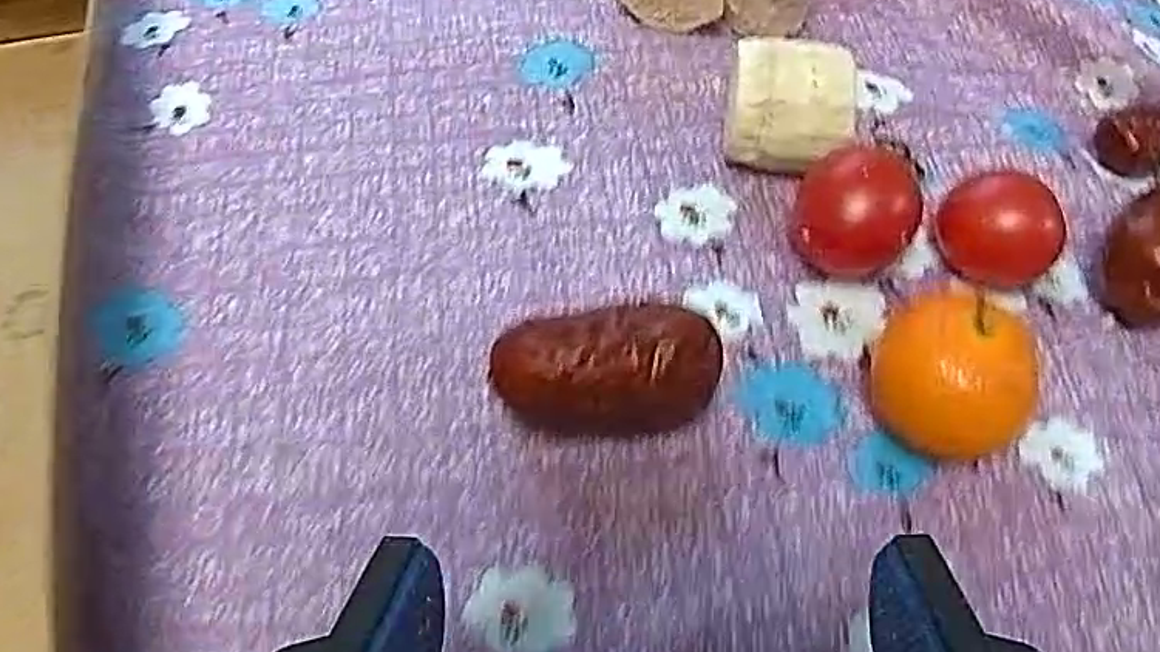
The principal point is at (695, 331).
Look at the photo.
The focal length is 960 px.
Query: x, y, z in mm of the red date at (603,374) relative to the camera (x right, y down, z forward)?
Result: -9, 12, 175
